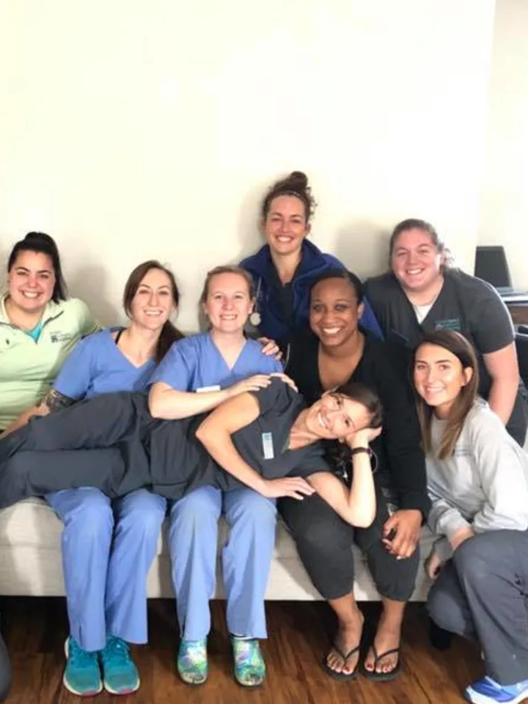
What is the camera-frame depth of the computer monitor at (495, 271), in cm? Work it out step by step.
Edges: (501, 245), (501, 292)
Real size across the view ≈ 21.8 cm
Apparent size = 292 − 245 = 47 px
Focal length ≈ 870 px
Depth = focal length × real size ÷ apparent size = 870 × 21.8 ÷ 47 = 403.5 cm
